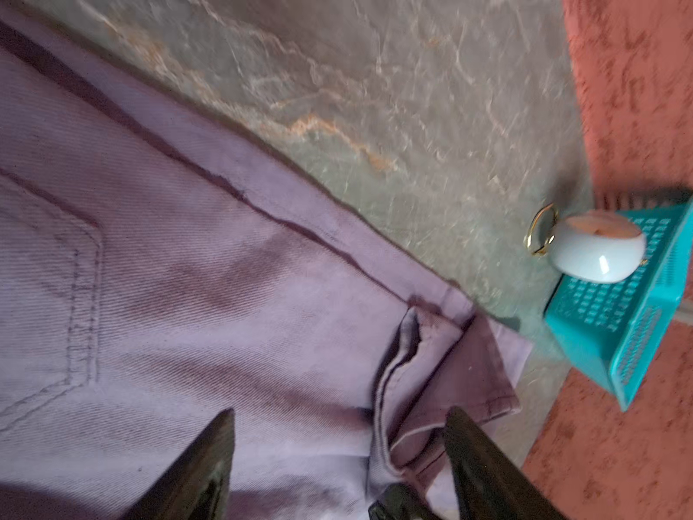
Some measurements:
How far back from the lens is point (461, 426)? [cm] Leave out the unit. 8.6
I want to know how far point (263, 86) is from the camera. [cm] Leave out the unit. 15.2
Distance of point (198, 277) relative to point (569, 356)? [cm] Leave out the unit. 69.8
Point (257, 162) closer than 20 cm to the lens? Yes.
Please tell me the depth of point (261, 183) as seen from the camera. [cm] Leave out the unit. 16.4
Is the camera more than 20 cm away from point (147, 254)? No.
which is deeper point (198, 277) or point (569, 356) point (569, 356)
